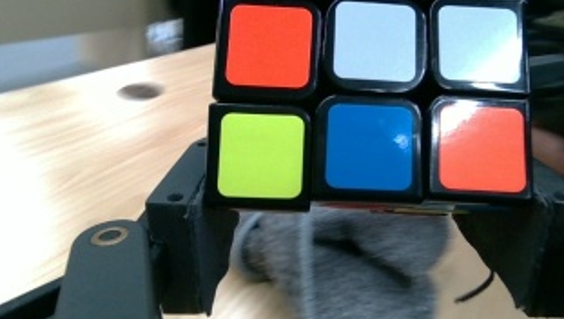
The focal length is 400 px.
Compared with the surface at (211,200), is the surface at (26,285) closer to the camera? Write 1 for yes and 0 for no.
0
Can you tell how far the cube near (372,73) is from the camera?
76mm
What distance is the surface at (207,189) from the camera at?
77mm
Using depth, how far is the cube near (372,73) from the surface at (131,38)?
2038mm
How much distance lies between the surface at (218,263) and the surface at (211,200), point to point?
19mm
